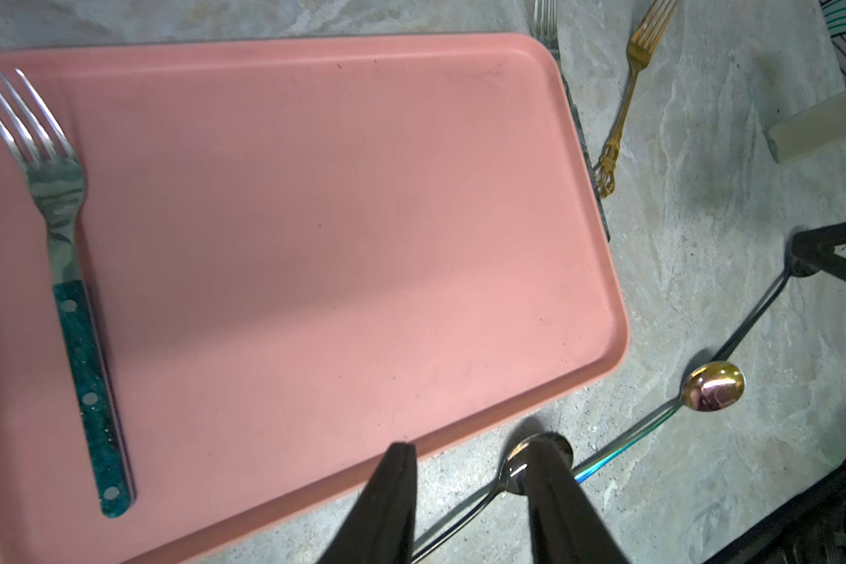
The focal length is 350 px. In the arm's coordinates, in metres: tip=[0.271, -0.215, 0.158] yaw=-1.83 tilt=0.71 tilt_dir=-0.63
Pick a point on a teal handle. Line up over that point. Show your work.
Teal handle: pixel (115, 490)
Where the gripper would land: (407, 380)
Gap right in the image ≈ -0.147 m
Gap up in the image ≈ -0.043 m
Image right, in the arm's axes = (cos(yaw), sin(yaw)) = (cos(-1.83), sin(-1.83)) = (-0.256, -0.967)
Image up, in the arm's axes = (-sin(yaw), cos(yaw)) = (0.967, -0.256)
Move = gap right × image right + gap up × image up = -0.147 × (-0.256, -0.967) + (-0.043) × (0.967, -0.256) = (-0.004, 0.153) m
Goal = tip + move = (0.271, -0.215) + (-0.004, 0.153) = (0.267, -0.062) m
Distance to move = √((-0.004)² + 0.153²) = 0.153 m
Lined up before moving (within 0.02 m)? 0.153 ≥ 0.02, so no
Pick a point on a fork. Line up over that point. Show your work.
Fork: pixel (644, 40)
Where the gripper would land: (407, 380)
Gap right in the image ≈ 0.224 m
Gap up in the image ≈ 0.297 m
Image right, in the arm's axes = (cos(yaw), sin(yaw)) = (cos(-1.83), sin(-1.83)) = (-0.256, -0.967)
Image up, in the arm's axes = (-sin(yaw), cos(yaw)) = (0.967, -0.256)
Move = gap right × image right + gap up × image up = 0.224 × (-0.256, -0.967) + 0.297 × (0.967, -0.256) = (0.230, -0.293) m
Goal = tip + move = (0.271, -0.215) + (0.230, -0.293) = (0.501, -0.508) m
Distance to move = √(0.230² + (-0.293)²) = 0.372 m
Lined up before moving (within 0.02 m)? 0.372 ≥ 0.02, so no
